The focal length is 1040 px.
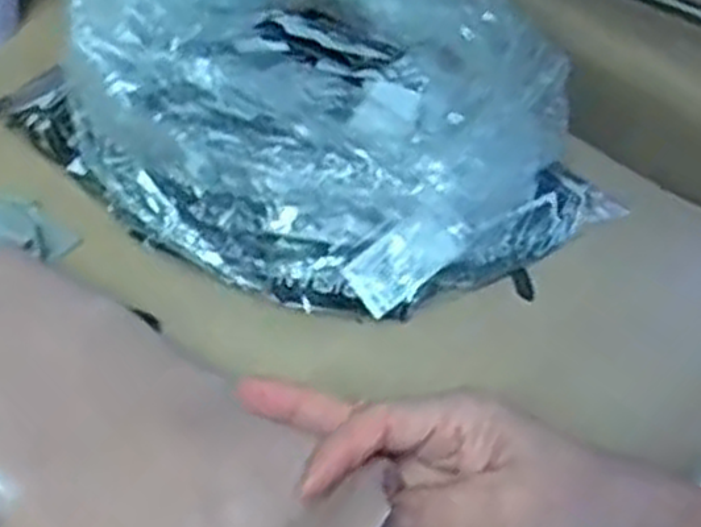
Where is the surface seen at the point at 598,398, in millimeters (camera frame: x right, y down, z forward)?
(133, 72, 571)

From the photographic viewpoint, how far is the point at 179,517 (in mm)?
421

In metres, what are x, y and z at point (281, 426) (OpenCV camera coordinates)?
(-0.029, 0.069, 0.439)

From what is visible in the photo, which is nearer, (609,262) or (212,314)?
(212,314)

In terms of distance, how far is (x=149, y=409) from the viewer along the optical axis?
0.451 m

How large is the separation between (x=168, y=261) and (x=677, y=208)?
31.9cm

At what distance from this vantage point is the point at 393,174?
51.5 cm

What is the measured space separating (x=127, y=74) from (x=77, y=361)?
0.156 meters

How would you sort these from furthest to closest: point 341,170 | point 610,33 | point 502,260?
point 610,33 → point 502,260 → point 341,170

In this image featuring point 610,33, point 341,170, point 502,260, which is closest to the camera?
point 341,170

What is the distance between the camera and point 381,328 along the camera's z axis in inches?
21.20

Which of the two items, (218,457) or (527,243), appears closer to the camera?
(218,457)

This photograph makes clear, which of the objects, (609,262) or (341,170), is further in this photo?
(609,262)

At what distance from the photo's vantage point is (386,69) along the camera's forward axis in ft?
2.110

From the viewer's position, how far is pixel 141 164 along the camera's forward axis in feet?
1.755

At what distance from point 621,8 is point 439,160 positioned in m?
0.391

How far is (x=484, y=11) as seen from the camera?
0.614m

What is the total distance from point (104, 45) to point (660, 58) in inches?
18.57

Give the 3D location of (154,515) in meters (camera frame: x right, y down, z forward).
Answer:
(-0.080, 0.103, 0.422)

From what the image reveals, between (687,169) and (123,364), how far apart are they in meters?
0.514

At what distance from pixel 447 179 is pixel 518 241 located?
7.7cm

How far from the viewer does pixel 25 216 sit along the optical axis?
1.828 ft

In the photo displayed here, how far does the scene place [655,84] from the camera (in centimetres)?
80.9
